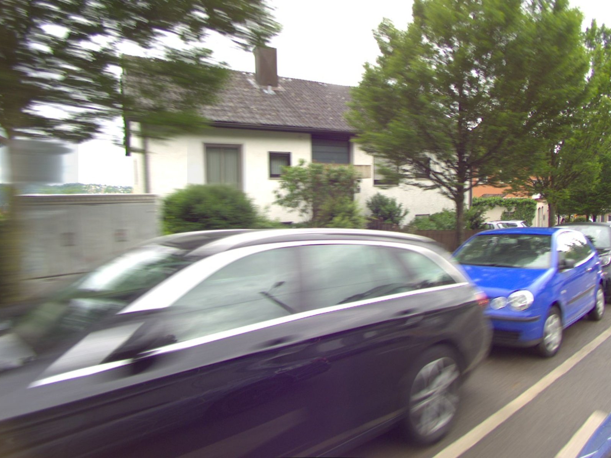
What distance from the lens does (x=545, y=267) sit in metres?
4.54

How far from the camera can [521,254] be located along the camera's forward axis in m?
6.08

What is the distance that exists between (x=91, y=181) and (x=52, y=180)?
540 millimetres

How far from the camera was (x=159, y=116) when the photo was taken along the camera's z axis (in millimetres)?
4200

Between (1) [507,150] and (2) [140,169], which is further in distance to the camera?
(2) [140,169]

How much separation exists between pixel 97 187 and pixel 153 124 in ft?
10.2

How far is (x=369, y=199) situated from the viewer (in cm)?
1666

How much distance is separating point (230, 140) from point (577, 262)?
11527mm

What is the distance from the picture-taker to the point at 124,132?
410 centimetres

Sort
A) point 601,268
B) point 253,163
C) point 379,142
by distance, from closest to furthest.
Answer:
point 601,268, point 379,142, point 253,163

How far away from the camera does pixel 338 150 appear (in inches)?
640

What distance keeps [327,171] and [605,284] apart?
7462mm

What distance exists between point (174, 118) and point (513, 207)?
27.5 m

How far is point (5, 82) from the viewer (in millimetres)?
3250

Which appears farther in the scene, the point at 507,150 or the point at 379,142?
the point at 507,150

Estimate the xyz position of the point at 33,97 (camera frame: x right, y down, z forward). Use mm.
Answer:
(-2471, -1157, 3532)

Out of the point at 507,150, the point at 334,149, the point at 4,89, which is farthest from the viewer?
the point at 334,149

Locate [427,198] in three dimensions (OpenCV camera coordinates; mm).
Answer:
(5966, -1443, 18226)

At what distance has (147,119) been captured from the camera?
3914 millimetres

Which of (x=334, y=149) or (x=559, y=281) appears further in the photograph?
(x=334, y=149)

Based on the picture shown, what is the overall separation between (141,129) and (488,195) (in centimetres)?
2920

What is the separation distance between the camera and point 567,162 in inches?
482

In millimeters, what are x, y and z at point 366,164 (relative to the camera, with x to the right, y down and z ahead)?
(2471, -2496, 15081)
